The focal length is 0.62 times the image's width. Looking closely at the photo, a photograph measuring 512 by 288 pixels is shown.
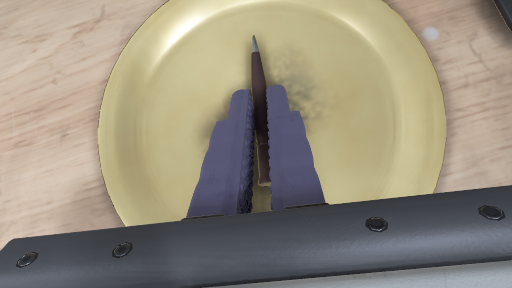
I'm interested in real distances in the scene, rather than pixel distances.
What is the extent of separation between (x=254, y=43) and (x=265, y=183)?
9.6 centimetres

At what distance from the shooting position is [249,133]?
0.16m

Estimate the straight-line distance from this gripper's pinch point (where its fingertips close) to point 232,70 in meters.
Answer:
0.04

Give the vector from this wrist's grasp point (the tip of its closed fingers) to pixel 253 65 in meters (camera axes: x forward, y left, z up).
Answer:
(0.007, 0.005, 0.027)

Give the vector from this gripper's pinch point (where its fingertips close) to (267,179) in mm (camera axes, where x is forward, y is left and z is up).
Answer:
(-16, -4, -46)

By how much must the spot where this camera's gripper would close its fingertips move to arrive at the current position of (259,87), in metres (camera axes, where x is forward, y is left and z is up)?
(0.000, 0.001, 0.011)

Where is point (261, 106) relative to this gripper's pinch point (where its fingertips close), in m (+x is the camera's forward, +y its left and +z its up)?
(-0.003, 0.000, -0.001)

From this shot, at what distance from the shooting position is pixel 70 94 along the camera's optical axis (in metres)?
0.24

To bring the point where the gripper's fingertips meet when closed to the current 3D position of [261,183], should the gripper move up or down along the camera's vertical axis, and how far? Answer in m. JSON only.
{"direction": "down", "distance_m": 0.049}

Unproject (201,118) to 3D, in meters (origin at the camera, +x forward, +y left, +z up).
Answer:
(0.220, 0.037, 0.017)

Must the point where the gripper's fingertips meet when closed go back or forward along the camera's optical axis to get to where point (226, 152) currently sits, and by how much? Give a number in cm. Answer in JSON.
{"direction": "back", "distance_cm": 7.6}

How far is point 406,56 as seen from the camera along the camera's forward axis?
20.6 cm

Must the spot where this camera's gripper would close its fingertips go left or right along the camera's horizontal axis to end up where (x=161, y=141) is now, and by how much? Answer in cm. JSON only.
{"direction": "left", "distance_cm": 6.8}

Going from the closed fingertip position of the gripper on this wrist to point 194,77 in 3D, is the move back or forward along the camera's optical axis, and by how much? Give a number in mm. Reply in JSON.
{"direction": "forward", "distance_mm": 21}

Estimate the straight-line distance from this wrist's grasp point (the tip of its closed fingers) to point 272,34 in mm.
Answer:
58

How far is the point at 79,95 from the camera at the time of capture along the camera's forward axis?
23.6cm

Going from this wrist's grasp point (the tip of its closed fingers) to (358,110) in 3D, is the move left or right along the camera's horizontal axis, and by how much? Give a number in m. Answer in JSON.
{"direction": "right", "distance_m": 0.064}

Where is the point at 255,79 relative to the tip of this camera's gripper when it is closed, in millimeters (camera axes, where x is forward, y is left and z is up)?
(3, 3, 17)
